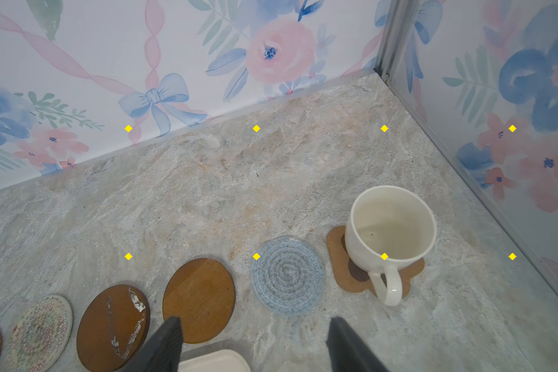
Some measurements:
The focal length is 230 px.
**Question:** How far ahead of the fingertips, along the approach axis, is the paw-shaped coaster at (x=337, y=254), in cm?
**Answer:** about 20.5 centimetres

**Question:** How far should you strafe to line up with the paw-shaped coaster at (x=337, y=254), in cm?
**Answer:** 12.5 centimetres right

